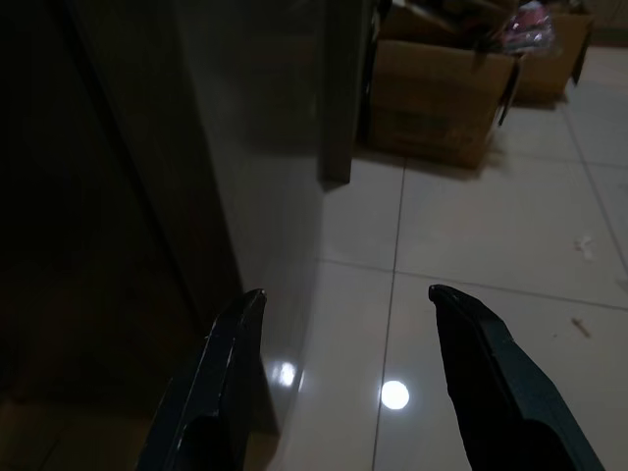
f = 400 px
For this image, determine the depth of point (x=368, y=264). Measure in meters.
0.935 meters.
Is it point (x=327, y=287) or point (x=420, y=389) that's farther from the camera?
Point (x=327, y=287).
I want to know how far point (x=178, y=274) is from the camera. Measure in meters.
0.328 meters.
